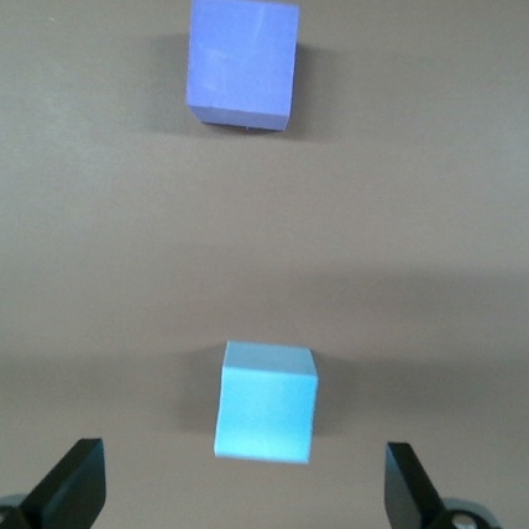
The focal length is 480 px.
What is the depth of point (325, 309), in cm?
35.8
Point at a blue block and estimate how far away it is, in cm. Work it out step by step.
Location: (244, 38)
Edges: (189, 57), (293, 66)
Size in the image = √((293 − 189)² + (66 − 57)²) = 104 px
True size ≈ 5.9 cm
Distance = focal length × true size ÷ size in the image = 480 × 5.9 ÷ 104 = 27.2 cm
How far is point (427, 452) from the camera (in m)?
0.381
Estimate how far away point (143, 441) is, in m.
0.368
